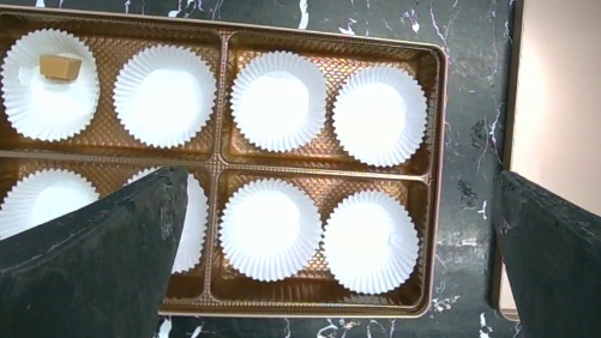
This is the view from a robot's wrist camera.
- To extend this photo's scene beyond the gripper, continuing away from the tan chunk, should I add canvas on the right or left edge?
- Right
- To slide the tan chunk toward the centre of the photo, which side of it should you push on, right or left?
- Left
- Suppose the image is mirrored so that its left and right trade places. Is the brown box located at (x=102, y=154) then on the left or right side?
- Right
